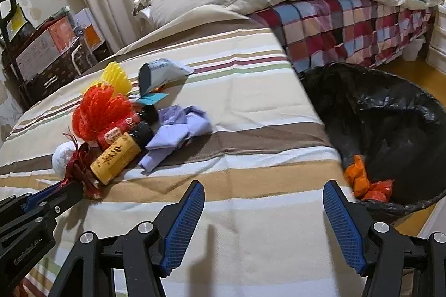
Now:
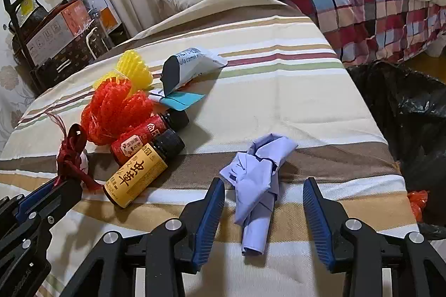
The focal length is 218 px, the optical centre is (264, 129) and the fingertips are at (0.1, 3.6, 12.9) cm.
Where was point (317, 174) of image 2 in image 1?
[255, 148]
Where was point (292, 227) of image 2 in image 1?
[230, 188]
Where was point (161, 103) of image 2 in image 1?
[137, 103]
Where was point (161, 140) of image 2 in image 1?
[136, 130]
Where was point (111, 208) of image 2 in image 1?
[98, 190]
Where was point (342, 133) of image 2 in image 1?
[279, 117]
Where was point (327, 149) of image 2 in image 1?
[264, 129]
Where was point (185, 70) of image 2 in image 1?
[156, 75]
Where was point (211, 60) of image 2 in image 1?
[179, 68]
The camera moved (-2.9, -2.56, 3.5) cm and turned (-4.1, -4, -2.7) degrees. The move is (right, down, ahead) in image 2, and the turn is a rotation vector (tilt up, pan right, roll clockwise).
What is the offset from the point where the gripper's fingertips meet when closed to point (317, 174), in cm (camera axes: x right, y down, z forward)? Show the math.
Match in image 1: (255, 148)
Lens distortion: small
Without the rotation = (255, 148) rotated by (4.1, 4, 2.7) degrees = (270, 132)
Shift in x = 270 - 317 = -47 px
Pixels from centre = 270 - 264 = 6 px
Depth = (focal length · move right - pixels from centre · move ahead) / shift = (218 · (-2.9) - 6 · 3.5) / (-47) = (-632.2 - 21) / (-47) = -653.2 / (-47) = 13.9 cm
Right of the camera ≈ 3.5 cm
Down from the camera ≈ 3.0 cm
From the fingertips = (right, down, depth) - fingertips = (3.5, 3.0, 13.9) - (0.1, 3.6, 12.9) = (3.4, -0.6, 1.0) cm
Would closing now pinch that exact spot? maybe
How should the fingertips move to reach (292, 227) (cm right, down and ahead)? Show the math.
Match in image 1: (230, 188)
Lens distortion: too large to triangulate
Depth by eye ≈ 11.2 cm
Right of the camera ≈ 1.5 cm
Down from the camera ≈ 5.4 cm
From the fingertips = (right, down, depth) - fingertips = (1.5, 5.4, 11.2) - (0.1, 3.6, 12.9) = (1.4, 1.8, -1.7) cm
Would closing now pinch that exact spot? maybe
